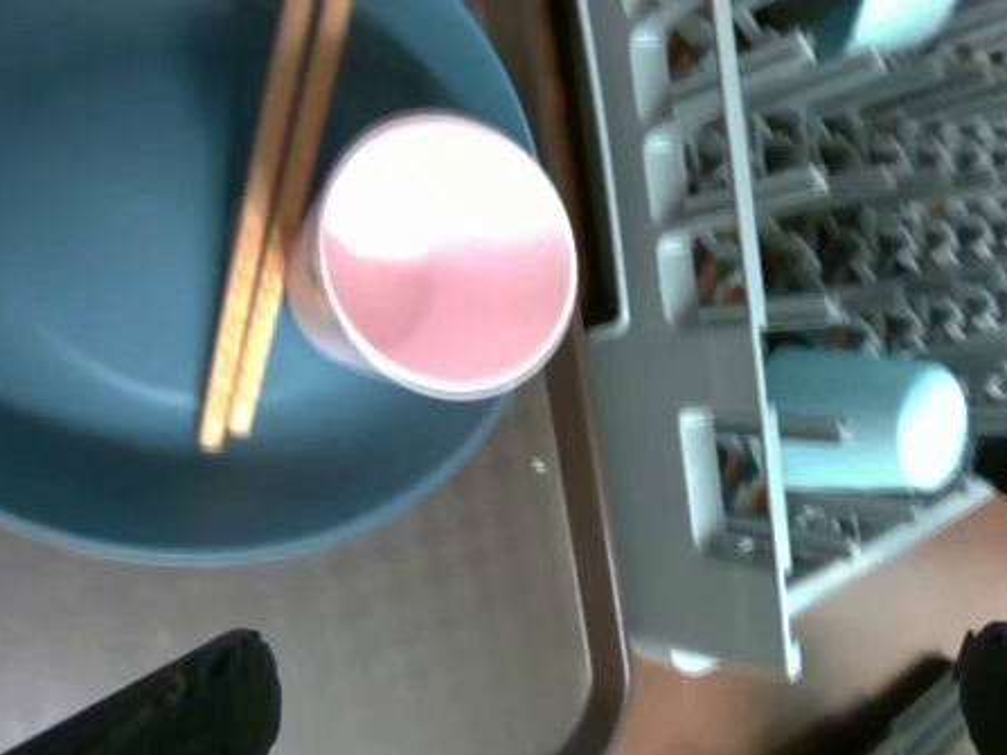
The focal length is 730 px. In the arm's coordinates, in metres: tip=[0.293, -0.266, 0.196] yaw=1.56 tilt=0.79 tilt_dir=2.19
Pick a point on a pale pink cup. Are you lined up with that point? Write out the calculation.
Pale pink cup: pixel (435, 262)
Going straight down, the gripper lands at: (267, 504)
Error right in the image ≈ 0.052 m
Error up in the image ≈ 0.079 m
Image right, in the arm's axes = (cos(yaw), sin(yaw)) = (cos(1.56), sin(1.56)) = (0.011, 1.000)
Image up, in the arm's axes = (-sin(yaw), cos(yaw)) = (-1.000, 0.011)
Move = error right × image right + error up × image up = 0.052 × (0.011, 1.000) + 0.079 × (-1.000, 0.011) = (-0.078, 0.053) m
Target = tip + move = (0.293, -0.266) + (-0.078, 0.053) = (0.215, -0.213) m
Distance to move = √((-0.078)² + 0.053²) = 0.094 m
Lined up (within 0.02 m)? 0.094 ≥ 0.02, so no
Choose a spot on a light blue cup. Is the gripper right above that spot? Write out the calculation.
Light blue cup: pixel (895, 397)
Going straight down, the gripper lands at: (267, 504)
Error right in the image ≈ 0.241 m
Error up in the image ≈ 0.034 m
Image right, in the arm's axes = (cos(yaw), sin(yaw)) = (cos(1.56), sin(1.56)) = (0.011, 1.000)
Image up, in the arm's axes = (-sin(yaw), cos(yaw)) = (-1.000, 0.011)
Move = error right × image right + error up × image up = 0.241 × (0.011, 1.000) + 0.034 × (-1.000, 0.011) = (-0.031, 0.241) m
Target = tip + move = (0.293, -0.266) + (-0.031, 0.241) = (0.262, -0.025) m
Distance to move = √((-0.031)² + 0.241²) = 0.243 m
Lined up (within 0.02 m)? 0.243 ≥ 0.02, so no
